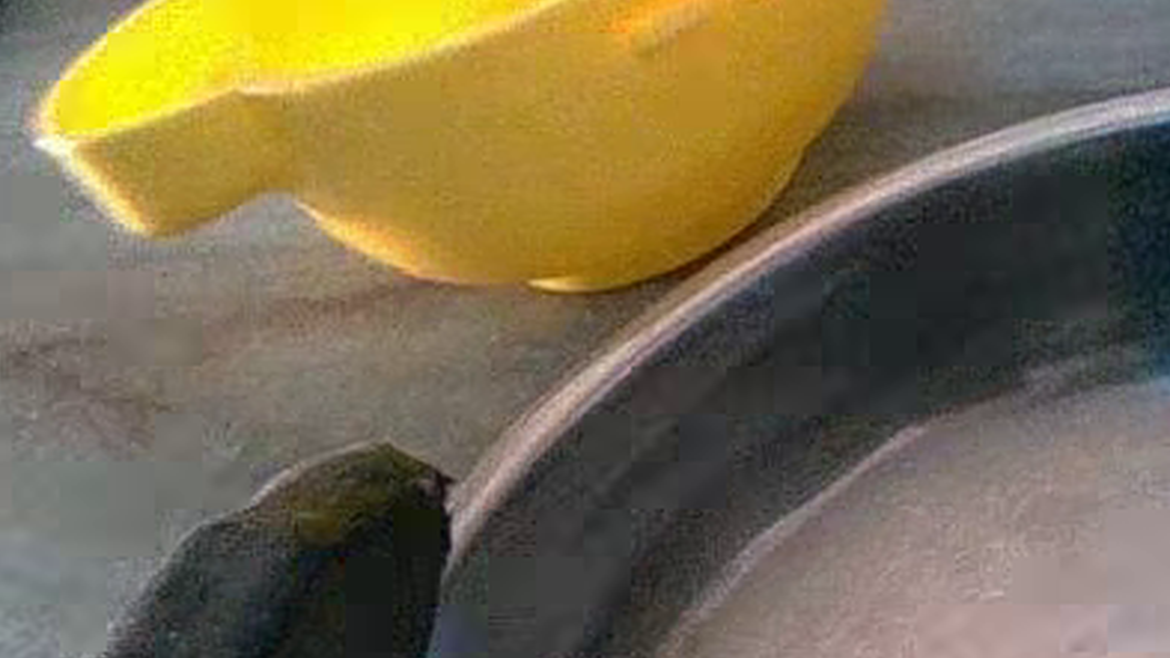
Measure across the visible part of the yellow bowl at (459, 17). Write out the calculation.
Actual size ≈ 11.0 cm
Edges: (129, 17), (879, 17)
Size in the image = 879 - 129 = 750 px
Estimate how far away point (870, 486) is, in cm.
13.2
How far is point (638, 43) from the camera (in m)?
0.134
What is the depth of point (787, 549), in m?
0.131
